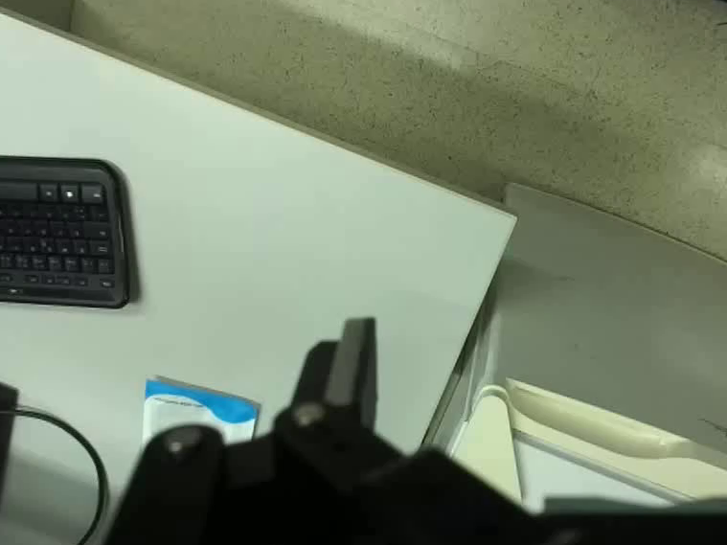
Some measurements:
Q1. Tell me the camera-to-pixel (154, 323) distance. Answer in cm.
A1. The camera is 82.4 centimeters from pixel (154, 323).

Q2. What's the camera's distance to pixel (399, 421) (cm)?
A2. Close to 79.2 centimeters.

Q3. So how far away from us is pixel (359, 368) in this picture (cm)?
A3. The depth is 13.2 centimeters.

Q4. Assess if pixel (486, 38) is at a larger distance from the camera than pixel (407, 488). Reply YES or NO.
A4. YES.

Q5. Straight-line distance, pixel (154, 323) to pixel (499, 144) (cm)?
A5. Roughly 87.0 centimeters in a straight line.

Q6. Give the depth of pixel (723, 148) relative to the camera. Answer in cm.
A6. Roughly 135.1 centimeters.

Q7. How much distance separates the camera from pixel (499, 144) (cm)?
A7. Maybe 144.3 centimeters.

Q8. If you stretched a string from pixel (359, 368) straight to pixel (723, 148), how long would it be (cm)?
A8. I'd say 144.4 centimeters.

